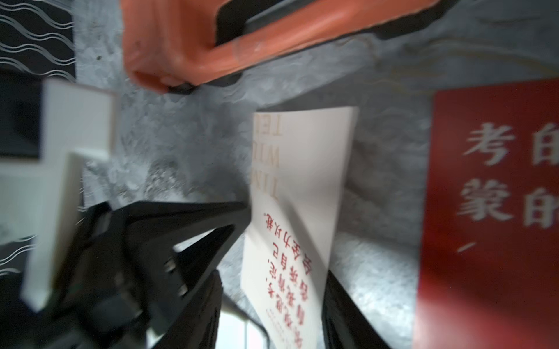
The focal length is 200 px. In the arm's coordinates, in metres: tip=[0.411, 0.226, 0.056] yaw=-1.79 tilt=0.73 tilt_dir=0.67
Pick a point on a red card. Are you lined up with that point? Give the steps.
Red card: pixel (488, 292)
Going straight down, the gripper lands at: (291, 265)
Offset right in the picture ≈ 0.083 m
Offset up in the picture ≈ 0.002 m
Picture right, in the arm's axes = (cos(yaw), sin(yaw)) = (cos(-1.79), sin(-1.79)) = (-0.217, -0.976)
Picture up, in the arm's axes = (-sin(yaw), cos(yaw)) = (0.976, -0.217)
Move = offset right * picture right + offset up * picture up = 0.083 * (-0.217, -0.976) + 0.002 * (0.976, -0.217) = (-0.016, -0.081) m
Target = tip + move = (0.411, 0.226) + (-0.016, -0.081) = (0.395, 0.145) m
Distance to move = sqrt((-0.016)^2 + (-0.081)^2) = 0.083 m
Lined up (within 0.02 m)? 0.083 >= 0.02, so no
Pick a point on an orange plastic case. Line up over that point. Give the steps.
Orange plastic case: pixel (173, 55)
Going straight down, the gripper lands at: (291, 265)
Offset right in the picture ≈ -0.060 m
Offset up in the picture ≈ 0.113 m
Picture right, in the arm's axes = (cos(yaw), sin(yaw)) = (cos(-1.79), sin(-1.79)) = (-0.217, -0.976)
Picture up, in the arm's axes = (-sin(yaw), cos(yaw)) = (0.976, -0.217)
Move = offset right * picture right + offset up * picture up = -0.060 * (-0.217, -0.976) + 0.113 * (0.976, -0.217) = (0.123, 0.034) m
Target = tip + move = (0.411, 0.226) + (0.123, 0.034) = (0.534, 0.260) m
Distance to move = sqrt(0.123^2 + 0.034^2) = 0.128 m
Lined up already (within 0.02 m)? 0.128 >= 0.02, so no
